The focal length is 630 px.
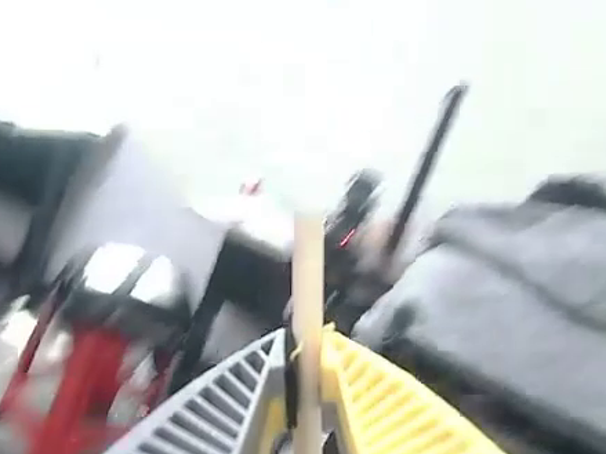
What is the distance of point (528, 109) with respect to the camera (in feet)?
6.17

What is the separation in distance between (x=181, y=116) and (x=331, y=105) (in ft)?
1.73

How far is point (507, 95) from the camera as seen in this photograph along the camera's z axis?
189.3cm

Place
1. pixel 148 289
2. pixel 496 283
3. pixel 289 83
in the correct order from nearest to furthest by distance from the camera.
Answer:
1. pixel 496 283
2. pixel 148 289
3. pixel 289 83

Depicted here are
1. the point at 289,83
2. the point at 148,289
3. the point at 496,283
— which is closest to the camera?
the point at 496,283

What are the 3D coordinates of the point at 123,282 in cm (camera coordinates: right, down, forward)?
(-43.3, 13.4, 153.8)

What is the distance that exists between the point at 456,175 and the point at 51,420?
4.350 ft

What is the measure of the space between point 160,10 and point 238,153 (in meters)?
0.54

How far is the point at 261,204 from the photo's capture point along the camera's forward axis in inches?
75.82

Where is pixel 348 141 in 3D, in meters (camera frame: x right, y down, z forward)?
(0.150, -0.281, 2.051)

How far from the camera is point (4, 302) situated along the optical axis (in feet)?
7.28

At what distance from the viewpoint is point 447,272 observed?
2.617 feet

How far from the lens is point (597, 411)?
25.73 inches

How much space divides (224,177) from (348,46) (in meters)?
0.61

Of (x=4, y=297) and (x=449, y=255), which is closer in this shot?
(x=449, y=255)

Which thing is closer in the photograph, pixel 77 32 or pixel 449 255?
pixel 449 255

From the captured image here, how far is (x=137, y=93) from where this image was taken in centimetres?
219.4

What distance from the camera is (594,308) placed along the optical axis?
72.0 centimetres

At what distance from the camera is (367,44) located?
198.4cm

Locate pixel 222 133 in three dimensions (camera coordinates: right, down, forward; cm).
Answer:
(-27.2, -32.0, 215.0)

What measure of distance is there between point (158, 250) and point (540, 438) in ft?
6.32

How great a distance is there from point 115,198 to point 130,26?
588 mm

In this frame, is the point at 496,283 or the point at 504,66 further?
the point at 504,66
